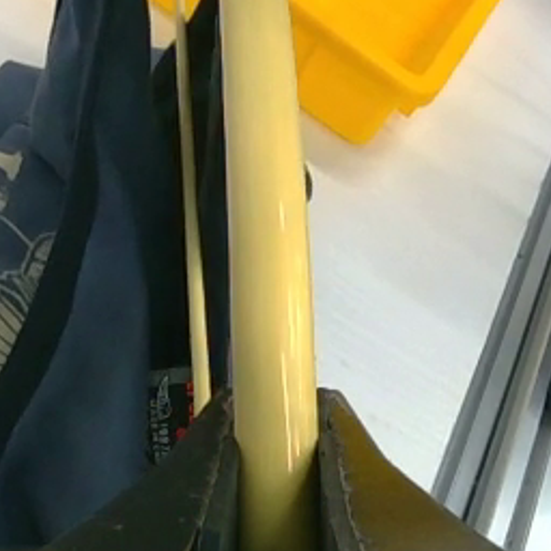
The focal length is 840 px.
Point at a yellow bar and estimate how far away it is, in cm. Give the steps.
Pixel: (270, 239)
Edge pixels: (233, 370), (312, 368)
Span in the image = √((312 - 233)² + (370 - 368)²) = 79 px
True span ≈ 1.1 cm
Distance from the camera = focal length · true span / span in the image = 840 · 1.1 / 79 = 11.7 cm
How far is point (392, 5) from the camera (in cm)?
53.9
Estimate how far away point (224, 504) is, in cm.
9.7
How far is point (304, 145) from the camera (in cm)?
44.5
